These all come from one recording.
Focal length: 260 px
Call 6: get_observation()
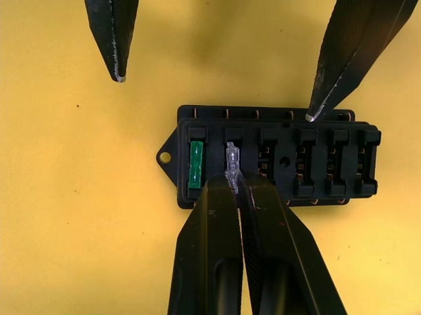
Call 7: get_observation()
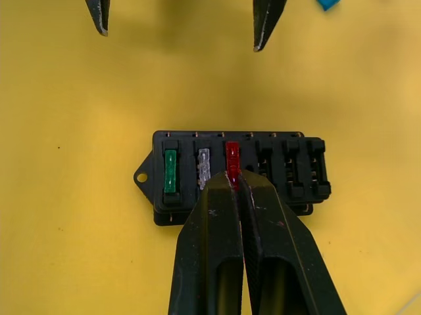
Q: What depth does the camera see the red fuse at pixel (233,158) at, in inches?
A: 4.1
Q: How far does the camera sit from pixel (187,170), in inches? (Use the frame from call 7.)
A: 4.7
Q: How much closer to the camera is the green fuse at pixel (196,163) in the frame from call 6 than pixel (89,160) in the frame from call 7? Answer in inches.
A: 0.9
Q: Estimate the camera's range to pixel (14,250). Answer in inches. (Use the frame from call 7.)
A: 4.4
